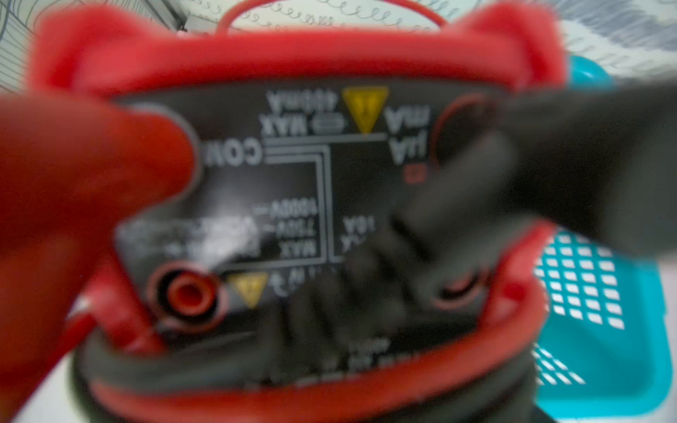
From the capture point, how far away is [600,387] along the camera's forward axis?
0.174m

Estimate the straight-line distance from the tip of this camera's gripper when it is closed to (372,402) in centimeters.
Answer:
4.4

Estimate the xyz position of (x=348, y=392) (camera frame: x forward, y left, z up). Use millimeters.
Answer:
(53, -3, -39)

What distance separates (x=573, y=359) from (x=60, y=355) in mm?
313

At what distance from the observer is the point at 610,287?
7.70 inches

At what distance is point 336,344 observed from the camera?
2.13 inches

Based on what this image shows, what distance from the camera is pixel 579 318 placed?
0.702 ft

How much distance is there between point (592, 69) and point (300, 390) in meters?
0.307

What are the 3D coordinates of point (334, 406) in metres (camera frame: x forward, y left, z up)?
(0.053, 0.000, -0.042)

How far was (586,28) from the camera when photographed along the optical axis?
0.206 meters

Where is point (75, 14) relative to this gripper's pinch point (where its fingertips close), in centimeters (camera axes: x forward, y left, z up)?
(-4.6, 5.4, 8.8)

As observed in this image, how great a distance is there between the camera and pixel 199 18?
0.351 metres

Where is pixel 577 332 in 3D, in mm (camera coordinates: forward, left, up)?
(211, -217, -105)

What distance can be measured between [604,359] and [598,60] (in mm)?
250

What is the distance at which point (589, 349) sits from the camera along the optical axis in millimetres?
199

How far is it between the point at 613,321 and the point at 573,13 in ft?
0.791

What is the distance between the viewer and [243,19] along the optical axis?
0.325m

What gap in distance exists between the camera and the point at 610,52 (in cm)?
21.7

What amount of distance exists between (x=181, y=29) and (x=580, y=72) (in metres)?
0.481

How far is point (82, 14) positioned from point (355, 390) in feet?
0.315
